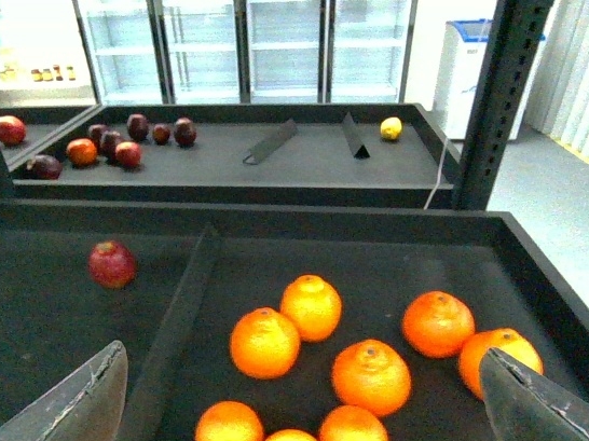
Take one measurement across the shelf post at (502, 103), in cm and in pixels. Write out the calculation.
Actual size ≈ 7.4 cm
Opposite edges: (476, 95), (517, 108)
Apparent size = √((517 - 476)² + (108 - 95)²) = 43 px
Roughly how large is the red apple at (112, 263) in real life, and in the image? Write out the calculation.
Actual size ≈ 8.7 cm
Opposite edges: (112, 240), (112, 288)
Apparent size = 288 - 240 = 48 px
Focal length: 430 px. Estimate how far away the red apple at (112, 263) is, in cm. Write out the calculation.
Depth = focal length × actual size / apparent size = 430 × 8.7 / 48 = 77.9 cm
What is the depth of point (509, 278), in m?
0.777
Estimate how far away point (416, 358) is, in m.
0.621
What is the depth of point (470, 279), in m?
0.778
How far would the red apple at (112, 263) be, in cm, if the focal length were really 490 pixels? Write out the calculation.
Depth = focal length × actual size / apparent size = 490 × 8.7 / 48 = 88.8 cm
